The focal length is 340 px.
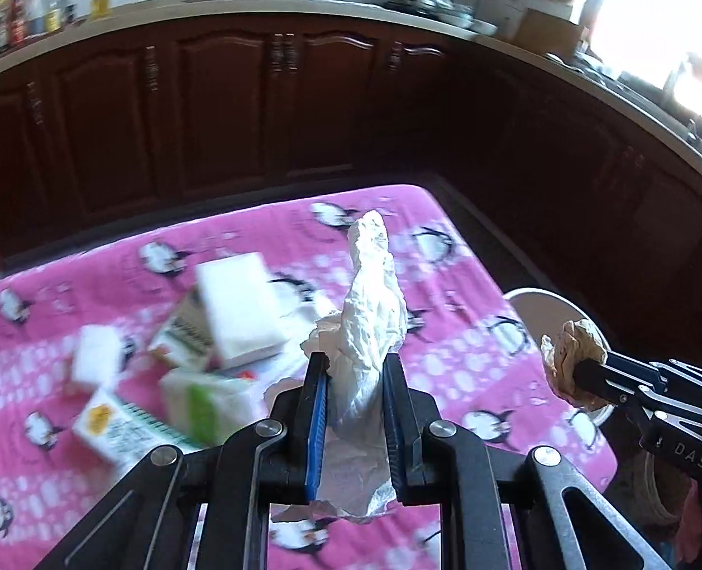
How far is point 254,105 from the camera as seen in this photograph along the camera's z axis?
3.336ft

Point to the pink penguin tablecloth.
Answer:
[51, 477]

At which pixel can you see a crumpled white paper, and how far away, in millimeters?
(372, 308), 121 millimeters

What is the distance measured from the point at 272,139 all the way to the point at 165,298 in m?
1.00

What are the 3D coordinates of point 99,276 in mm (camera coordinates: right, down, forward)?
(-256, -8, 282)

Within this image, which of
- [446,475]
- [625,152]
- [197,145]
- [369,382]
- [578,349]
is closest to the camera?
[446,475]

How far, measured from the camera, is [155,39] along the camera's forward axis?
68.5 cm

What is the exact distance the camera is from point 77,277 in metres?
0.27

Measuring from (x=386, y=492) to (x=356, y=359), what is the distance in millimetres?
52

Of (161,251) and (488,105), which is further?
(488,105)

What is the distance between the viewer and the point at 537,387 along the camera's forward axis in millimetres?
313

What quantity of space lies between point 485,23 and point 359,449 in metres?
1.88

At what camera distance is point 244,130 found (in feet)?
3.51

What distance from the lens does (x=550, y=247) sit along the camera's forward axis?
3.803 feet

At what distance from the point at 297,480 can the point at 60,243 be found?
1.41m

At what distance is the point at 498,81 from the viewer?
1.11 meters

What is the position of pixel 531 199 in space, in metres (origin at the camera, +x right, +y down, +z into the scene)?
(0.703, -0.332, 1.184)

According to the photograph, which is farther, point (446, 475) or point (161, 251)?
point (161, 251)

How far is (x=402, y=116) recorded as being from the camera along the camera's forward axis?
1.32m
